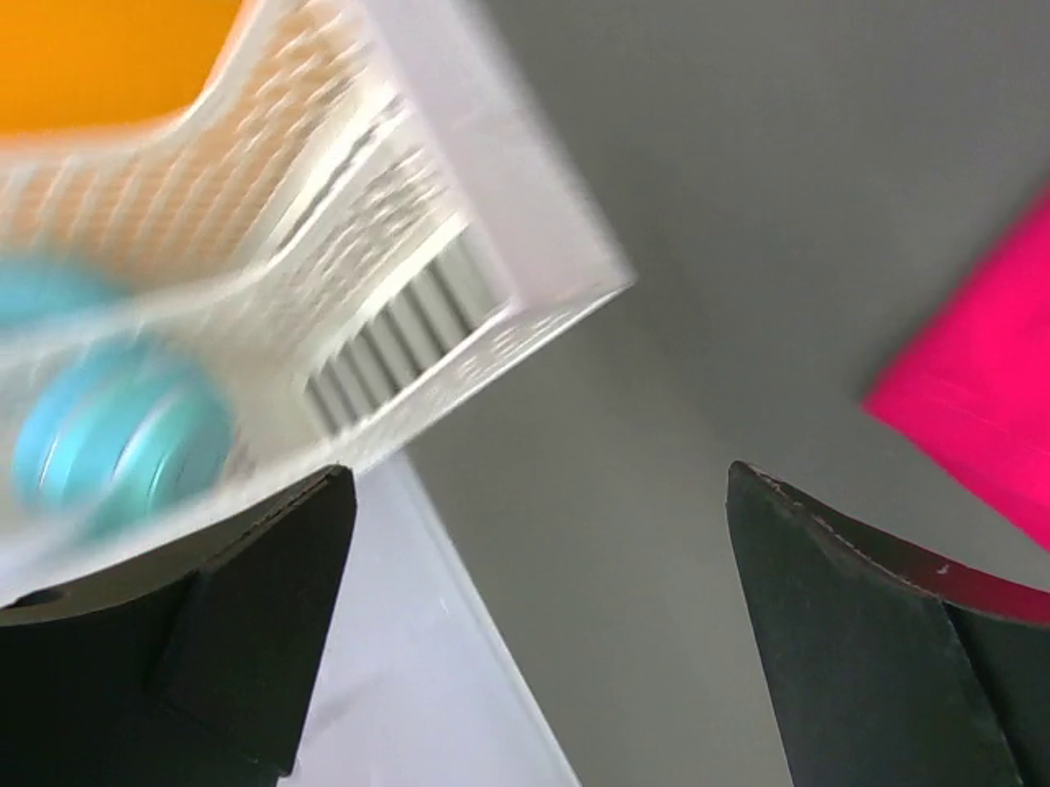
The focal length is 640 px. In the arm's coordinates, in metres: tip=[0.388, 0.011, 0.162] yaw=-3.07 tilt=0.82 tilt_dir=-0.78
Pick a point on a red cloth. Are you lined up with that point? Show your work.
Red cloth: at (968, 392)
Spot straight below the gripper: (748, 357)
Error right in the image ≈ 0.077 m
Error up in the image ≈ -0.001 m
Image right, in the arm's axes = (cos(yaw), sin(yaw)) = (cos(-3.07), sin(-3.07)) = (-0.997, -0.072)
Image up, in the arm's axes = (-sin(yaw), cos(yaw)) = (0.072, -0.997)
Move = error right · image right + error up · image up = 0.077 · (-0.997, -0.072) + (-0.001) · (0.072, -0.997) = (-0.077, -0.005) m
Goal = tip + move = (0.388, 0.011) + (-0.077, -0.005) = (0.311, 0.006) m
Length of the move = √((-0.077)² + (-0.005)²) = 0.077 m
Lined up (within 0.02 m)? 0.077 ≥ 0.02, so no
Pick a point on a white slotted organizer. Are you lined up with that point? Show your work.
White slotted organizer: at (358, 228)
Spot straight below the gripper: (748, 357)
Error right in the image ≈ -0.157 m
Error up in the image ≈ 0.052 m
Image right, in the arm's axes = (cos(yaw), sin(yaw)) = (cos(-3.07), sin(-3.07)) = (-0.997, -0.072)
Image up, in the arm's axes = (-sin(yaw), cos(yaw)) = (0.072, -0.997)
Move = error right · image right + error up · image up = -0.157 · (-0.997, -0.072) + 0.052 · (0.072, -0.997) = (0.160, -0.041) m
Goal = tip + move = (0.388, 0.011) + (0.160, -0.041) = (0.548, -0.030) m
Length of the move = √(0.160² + (-0.041)²) = 0.165 m
Lined up (within 0.02 m)? 0.165 ≥ 0.02, so no
